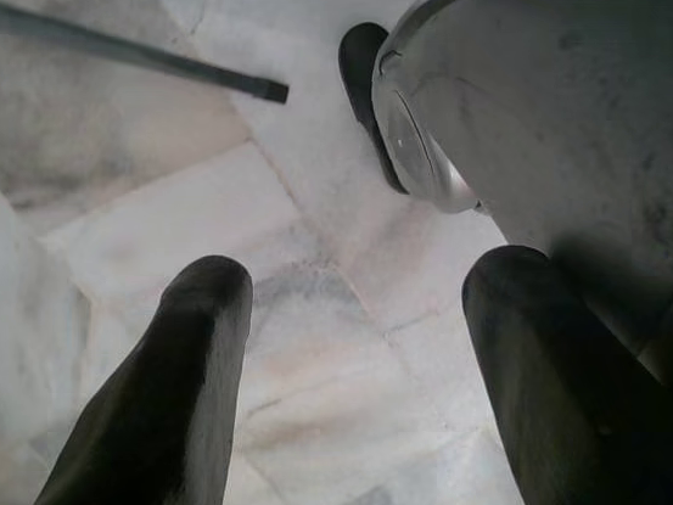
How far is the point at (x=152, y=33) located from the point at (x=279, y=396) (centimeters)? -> 47.3 cm
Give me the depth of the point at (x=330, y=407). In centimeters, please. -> 66.8 cm
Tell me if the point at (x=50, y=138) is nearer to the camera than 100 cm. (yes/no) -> Yes
